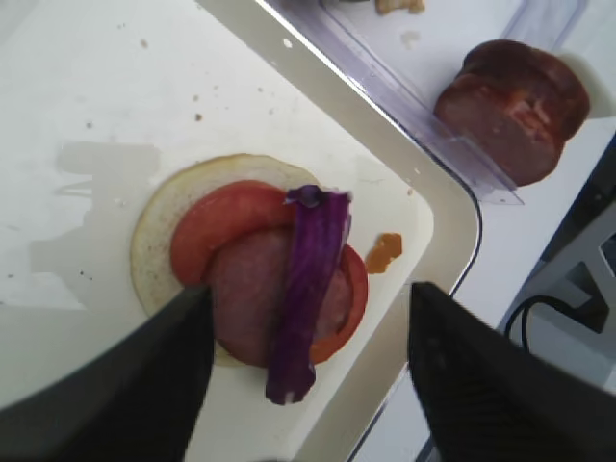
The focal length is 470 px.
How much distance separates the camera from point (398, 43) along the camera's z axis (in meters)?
0.232

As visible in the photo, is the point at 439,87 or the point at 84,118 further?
the point at 439,87

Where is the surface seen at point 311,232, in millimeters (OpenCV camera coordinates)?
(1, 9, 176)

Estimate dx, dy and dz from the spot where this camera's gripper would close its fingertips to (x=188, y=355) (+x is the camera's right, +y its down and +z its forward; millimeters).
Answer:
(-26, 3, -23)

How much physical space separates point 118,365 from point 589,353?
471 mm

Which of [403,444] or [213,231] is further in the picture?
[403,444]

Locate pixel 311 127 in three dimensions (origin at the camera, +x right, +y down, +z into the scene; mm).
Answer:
(1, -37, 218)

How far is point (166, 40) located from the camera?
191 millimetres

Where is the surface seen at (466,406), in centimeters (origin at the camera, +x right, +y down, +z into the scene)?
(2.8, 3.5, 8.4)

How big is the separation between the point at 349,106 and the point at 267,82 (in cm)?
3.8

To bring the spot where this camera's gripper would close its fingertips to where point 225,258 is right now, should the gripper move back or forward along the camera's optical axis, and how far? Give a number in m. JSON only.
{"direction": "forward", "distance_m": 0.058}

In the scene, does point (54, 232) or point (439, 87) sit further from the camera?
point (439, 87)

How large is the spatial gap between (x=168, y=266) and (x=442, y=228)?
0.139 meters

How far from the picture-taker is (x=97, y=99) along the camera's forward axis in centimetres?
18.4

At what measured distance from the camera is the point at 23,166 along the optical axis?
6.98 inches

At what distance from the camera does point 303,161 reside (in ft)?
0.716

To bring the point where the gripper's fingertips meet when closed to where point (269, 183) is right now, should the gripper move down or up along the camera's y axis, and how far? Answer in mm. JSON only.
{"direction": "up", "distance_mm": 38}

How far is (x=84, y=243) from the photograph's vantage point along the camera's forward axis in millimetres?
188

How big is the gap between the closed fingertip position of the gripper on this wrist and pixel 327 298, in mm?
70

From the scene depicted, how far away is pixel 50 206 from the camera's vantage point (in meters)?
0.182

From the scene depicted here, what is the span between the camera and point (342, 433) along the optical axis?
0.740 ft

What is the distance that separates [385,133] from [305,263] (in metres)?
0.077

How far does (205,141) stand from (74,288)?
78 millimetres

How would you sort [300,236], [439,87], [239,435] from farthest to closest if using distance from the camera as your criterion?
1. [439,87]
2. [239,435]
3. [300,236]

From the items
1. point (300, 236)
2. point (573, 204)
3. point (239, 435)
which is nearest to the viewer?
point (300, 236)

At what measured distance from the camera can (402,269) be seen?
0.804 ft

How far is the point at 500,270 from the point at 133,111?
0.692 feet
